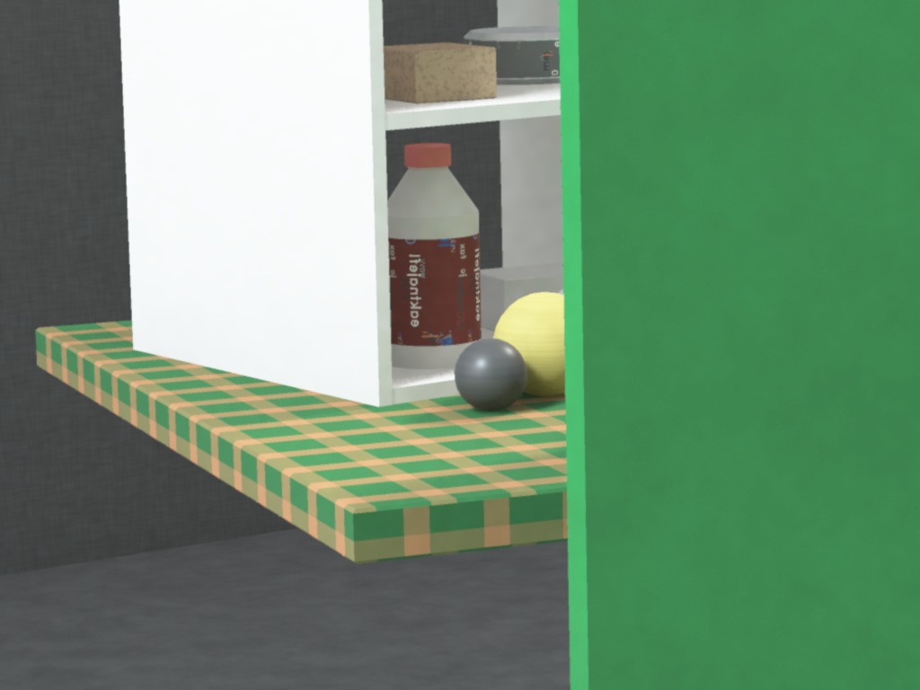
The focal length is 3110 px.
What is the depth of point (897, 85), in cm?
134.7
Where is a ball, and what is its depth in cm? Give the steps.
Position in the image: (490, 375)
Edges: (490, 338), (490, 411)
Size in the image = 411 - 338 = 73 px
True size ≈ 4.4 cm
Distance = focal length · true size / size in the image = 3110 · 4.4 / 73 = 187.5 cm
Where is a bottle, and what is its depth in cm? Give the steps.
Position in the image: (432, 263)
Edges: (431, 143), (437, 368)
Size in the image = √((437 - 431)² + (368 - 143)²) = 225 px
True size ≈ 14.6 cm
Distance = focal length · true size / size in the image = 3110 · 14.6 / 225 = 201.8 cm
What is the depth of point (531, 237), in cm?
233.1
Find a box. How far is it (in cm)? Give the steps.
Position in the image: (439, 73)
Edges: (438, 43), (441, 102)
Size in the image = √((441 - 438)² + (102 - 43)²) = 59 px
True size ≈ 3.8 cm
Distance = focal length · true size / size in the image = 3110 · 3.8 / 59 = 200.3 cm
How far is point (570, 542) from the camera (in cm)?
133.9
